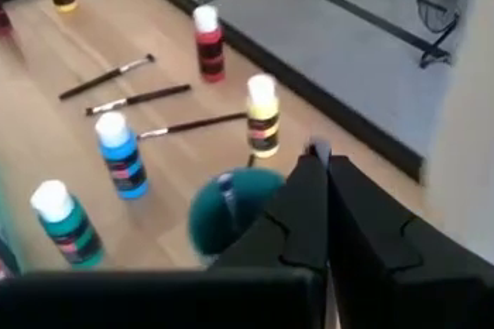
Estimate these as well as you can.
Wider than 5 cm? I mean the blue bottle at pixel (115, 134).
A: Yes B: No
B
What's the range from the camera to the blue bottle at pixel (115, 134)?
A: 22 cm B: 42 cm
B
